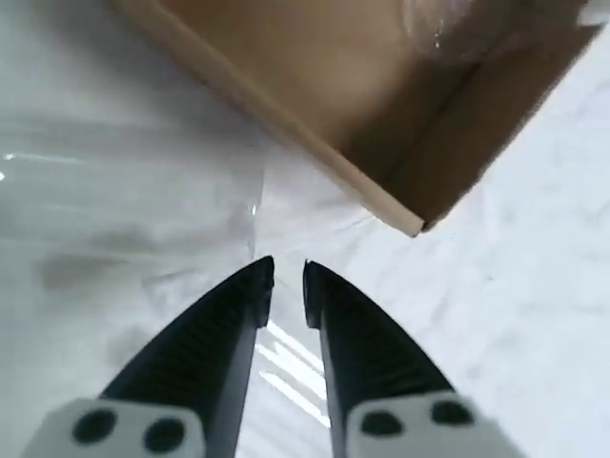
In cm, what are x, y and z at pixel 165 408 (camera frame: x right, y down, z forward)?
(-2.7, 3.2, 7.8)

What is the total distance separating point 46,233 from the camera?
0.163 m

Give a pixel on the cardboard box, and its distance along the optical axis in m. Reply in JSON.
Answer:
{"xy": [457, 134], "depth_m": 0.158}

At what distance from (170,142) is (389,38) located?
0.308 ft

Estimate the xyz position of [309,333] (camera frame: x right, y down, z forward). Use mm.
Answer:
(-2, 44, 182)

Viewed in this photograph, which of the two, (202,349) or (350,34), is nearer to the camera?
(202,349)

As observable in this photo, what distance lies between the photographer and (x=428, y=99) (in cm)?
17.6

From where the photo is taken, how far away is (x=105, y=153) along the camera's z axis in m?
0.161

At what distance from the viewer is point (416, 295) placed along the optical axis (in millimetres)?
187

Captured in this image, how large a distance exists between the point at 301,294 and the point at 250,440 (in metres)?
0.068

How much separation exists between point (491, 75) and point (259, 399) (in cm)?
16.1

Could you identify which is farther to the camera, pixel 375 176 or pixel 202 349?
pixel 375 176

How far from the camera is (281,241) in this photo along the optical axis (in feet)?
0.577

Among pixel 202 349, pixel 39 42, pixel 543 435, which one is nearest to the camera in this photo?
pixel 202 349

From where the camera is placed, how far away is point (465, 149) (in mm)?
147

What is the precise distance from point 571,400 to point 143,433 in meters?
0.205

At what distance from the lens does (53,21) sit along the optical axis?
153 mm

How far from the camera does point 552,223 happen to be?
0.625 ft
